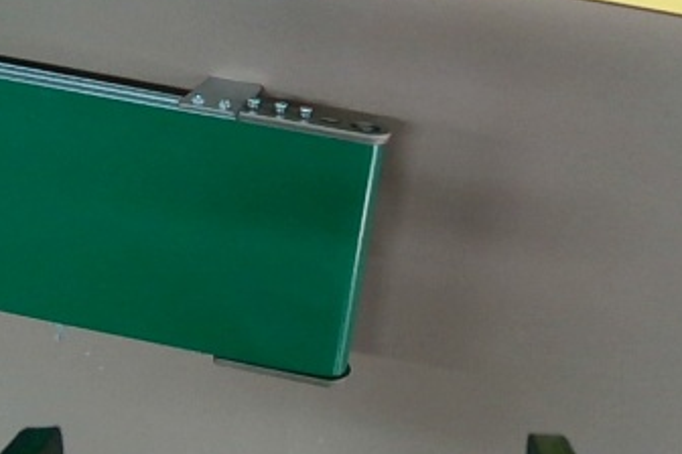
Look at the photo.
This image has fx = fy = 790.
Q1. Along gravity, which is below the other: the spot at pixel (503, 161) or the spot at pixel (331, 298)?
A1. spot at pixel (503, 161)

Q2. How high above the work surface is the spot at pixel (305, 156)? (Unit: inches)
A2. 2.7

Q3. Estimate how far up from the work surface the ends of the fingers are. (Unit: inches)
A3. 13.1

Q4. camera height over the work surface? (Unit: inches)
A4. 18.3

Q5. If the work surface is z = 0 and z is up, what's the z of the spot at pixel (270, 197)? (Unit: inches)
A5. 2.7

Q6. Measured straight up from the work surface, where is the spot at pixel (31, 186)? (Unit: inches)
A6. 2.7

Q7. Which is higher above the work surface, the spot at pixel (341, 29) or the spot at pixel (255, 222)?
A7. spot at pixel (255, 222)

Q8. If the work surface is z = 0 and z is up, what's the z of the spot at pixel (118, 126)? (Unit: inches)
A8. 2.7

